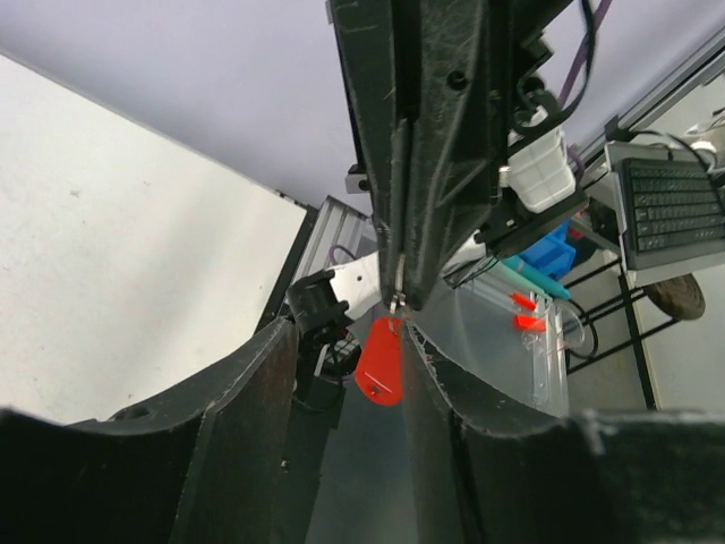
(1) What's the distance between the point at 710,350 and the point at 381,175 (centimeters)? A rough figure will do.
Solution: 255 cm
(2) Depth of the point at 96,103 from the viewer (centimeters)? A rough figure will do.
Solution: 74 cm
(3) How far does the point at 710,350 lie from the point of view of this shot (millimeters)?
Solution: 2074 mm
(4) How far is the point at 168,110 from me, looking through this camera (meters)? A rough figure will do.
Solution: 0.77 m
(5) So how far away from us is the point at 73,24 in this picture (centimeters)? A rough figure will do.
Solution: 68 cm
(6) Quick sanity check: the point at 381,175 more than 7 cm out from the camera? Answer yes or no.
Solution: yes
